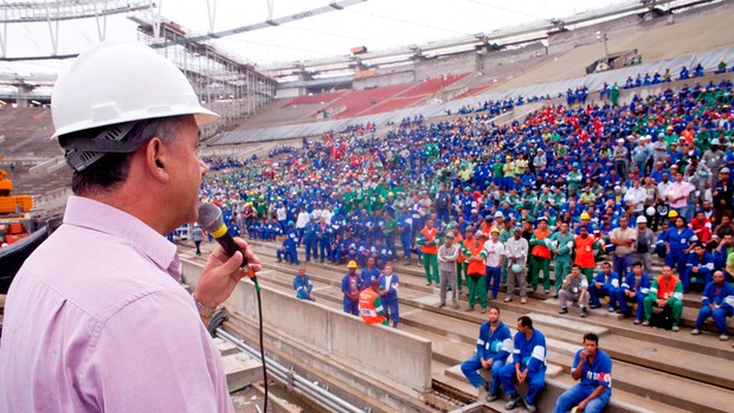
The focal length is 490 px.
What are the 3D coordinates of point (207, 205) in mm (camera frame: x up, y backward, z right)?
(6, -2305, -748)

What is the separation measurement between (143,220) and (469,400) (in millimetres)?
7013

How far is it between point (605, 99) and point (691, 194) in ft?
46.1

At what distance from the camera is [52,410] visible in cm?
95

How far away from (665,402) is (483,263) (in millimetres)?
4325

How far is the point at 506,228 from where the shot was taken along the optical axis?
1128cm

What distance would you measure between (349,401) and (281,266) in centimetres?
941

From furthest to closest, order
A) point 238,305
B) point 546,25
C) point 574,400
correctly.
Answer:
point 546,25 → point 238,305 → point 574,400

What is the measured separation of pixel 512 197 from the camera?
1433 cm

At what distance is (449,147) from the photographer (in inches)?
939

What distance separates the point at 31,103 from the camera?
216 feet

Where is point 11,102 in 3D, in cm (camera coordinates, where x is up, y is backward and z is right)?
(1382, -6506, -4719)

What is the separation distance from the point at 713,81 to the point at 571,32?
32905 mm

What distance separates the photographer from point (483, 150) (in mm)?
20922

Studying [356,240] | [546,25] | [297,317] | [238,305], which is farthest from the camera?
[546,25]

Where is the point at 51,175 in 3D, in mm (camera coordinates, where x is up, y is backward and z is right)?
(2541, -40500, -26050)

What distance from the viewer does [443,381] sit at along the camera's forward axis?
25.2 feet

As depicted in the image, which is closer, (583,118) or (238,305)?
(238,305)

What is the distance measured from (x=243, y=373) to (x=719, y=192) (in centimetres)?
1047

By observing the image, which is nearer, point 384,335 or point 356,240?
point 384,335

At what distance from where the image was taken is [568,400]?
5.86 meters

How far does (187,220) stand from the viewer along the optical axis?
1.40m

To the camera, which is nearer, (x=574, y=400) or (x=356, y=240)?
(x=574, y=400)
